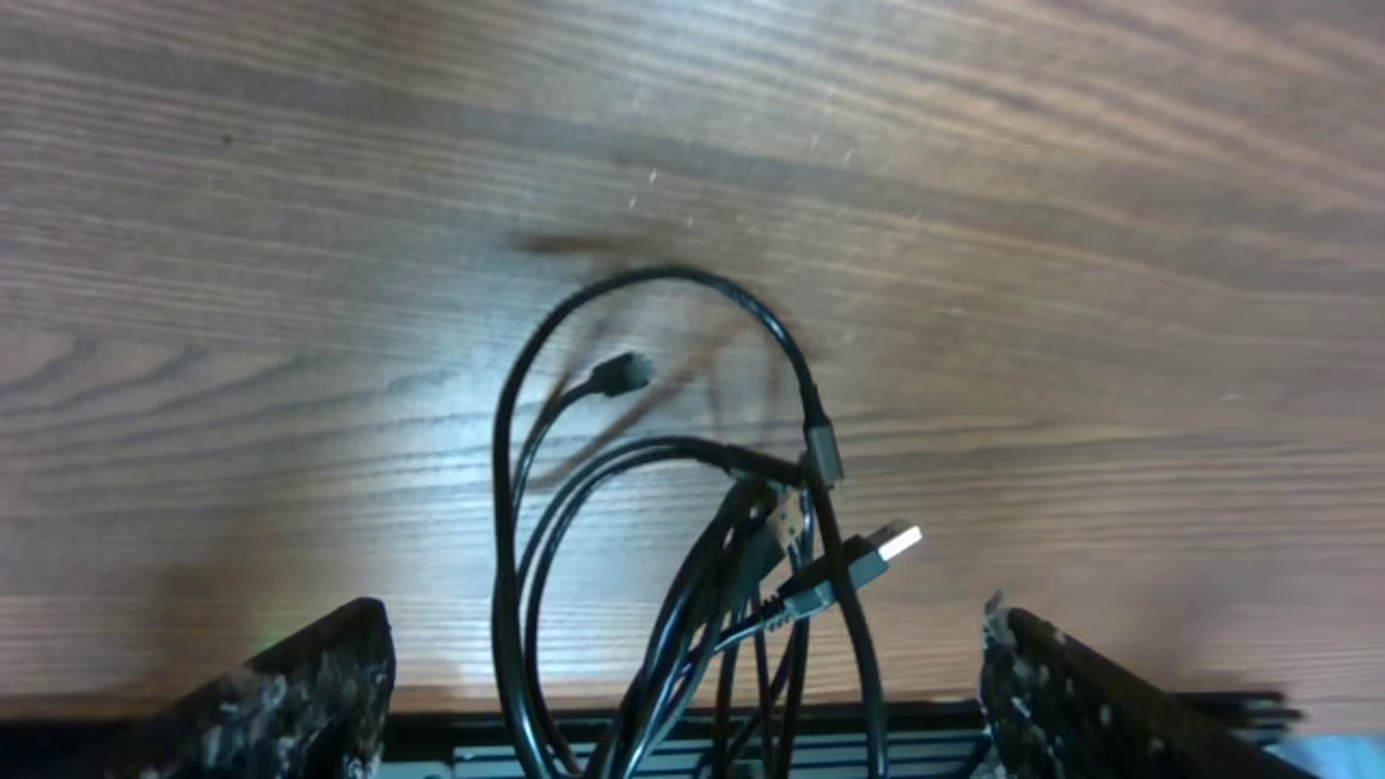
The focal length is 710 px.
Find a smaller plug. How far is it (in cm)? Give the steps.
Position in the image: (622, 375)
Edge pixels: (592, 384), (649, 365)
Apparent size = sqrt((649 - 592)^2 + (384 - 365)^2) = 60 px
Actual size ≈ 2.3 cm
Depth = focal length * actual size / apparent size = 710 * 2.3 / 60 = 27.2 cm
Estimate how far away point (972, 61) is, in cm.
22.1
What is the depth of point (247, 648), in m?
0.308
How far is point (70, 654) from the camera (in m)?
0.294
